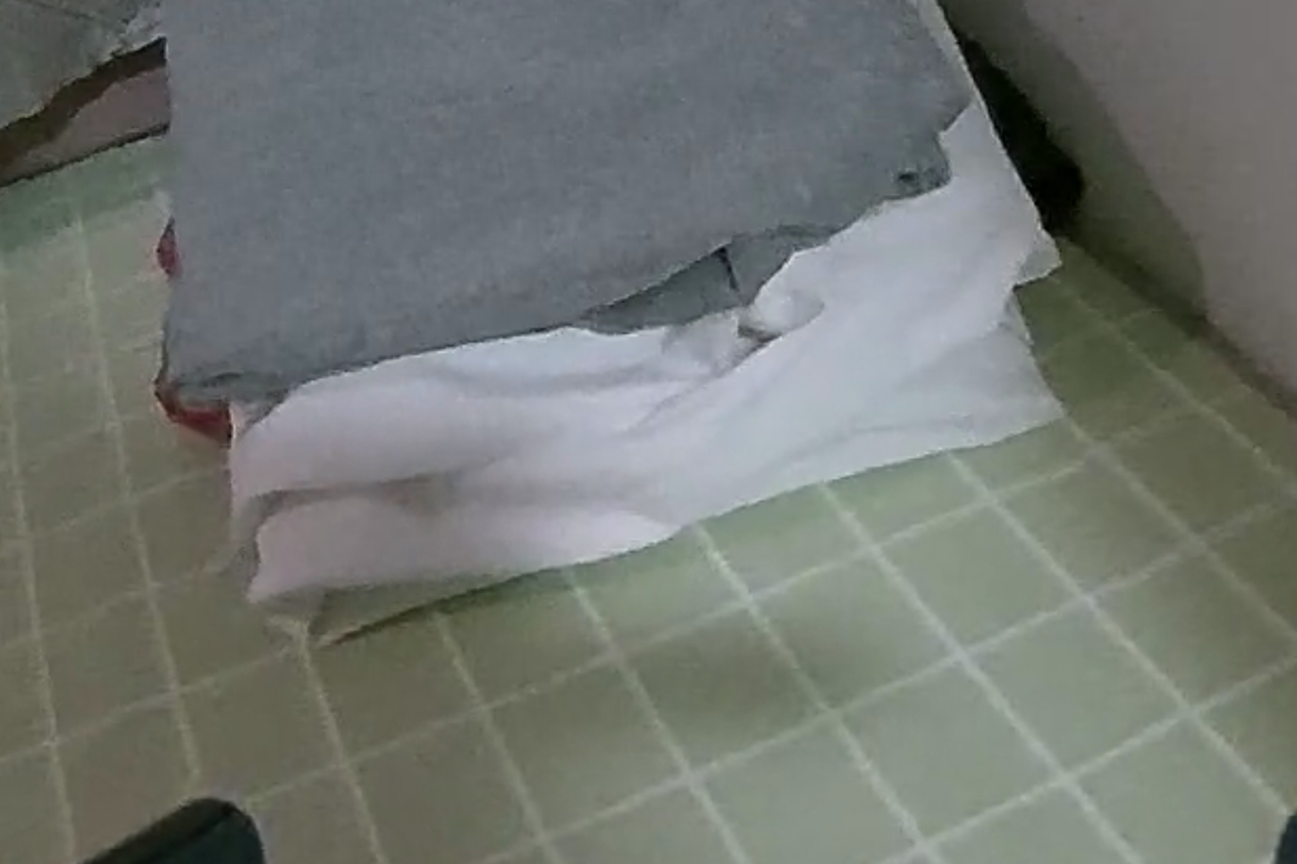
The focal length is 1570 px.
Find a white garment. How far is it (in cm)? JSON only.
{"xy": [667, 440], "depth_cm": 36.7}
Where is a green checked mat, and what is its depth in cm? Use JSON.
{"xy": [856, 755], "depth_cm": 34.2}
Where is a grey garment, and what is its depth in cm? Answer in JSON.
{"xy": [520, 40], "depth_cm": 41.7}
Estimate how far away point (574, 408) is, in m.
0.368
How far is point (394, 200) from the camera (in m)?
0.393
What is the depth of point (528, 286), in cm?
37.6
